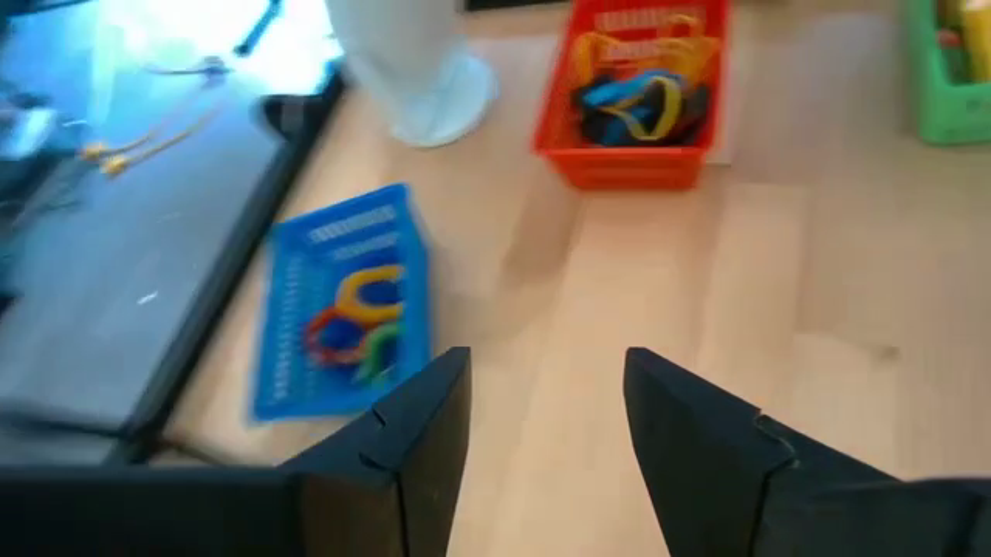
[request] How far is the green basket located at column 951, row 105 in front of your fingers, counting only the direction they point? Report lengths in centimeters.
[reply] About 18.9 cm
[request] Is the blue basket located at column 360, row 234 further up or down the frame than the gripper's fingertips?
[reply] Up
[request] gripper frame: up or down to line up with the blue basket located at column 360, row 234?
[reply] Down
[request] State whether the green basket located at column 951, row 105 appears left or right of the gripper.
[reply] Right
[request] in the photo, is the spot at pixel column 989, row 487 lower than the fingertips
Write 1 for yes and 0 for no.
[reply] 1
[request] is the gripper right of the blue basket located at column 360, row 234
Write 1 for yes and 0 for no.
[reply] 1
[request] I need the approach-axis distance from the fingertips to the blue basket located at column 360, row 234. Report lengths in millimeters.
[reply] About 274 mm
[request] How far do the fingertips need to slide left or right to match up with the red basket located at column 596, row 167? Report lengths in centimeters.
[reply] Right 5.3 cm
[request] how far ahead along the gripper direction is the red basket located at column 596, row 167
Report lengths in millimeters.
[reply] About 240 mm
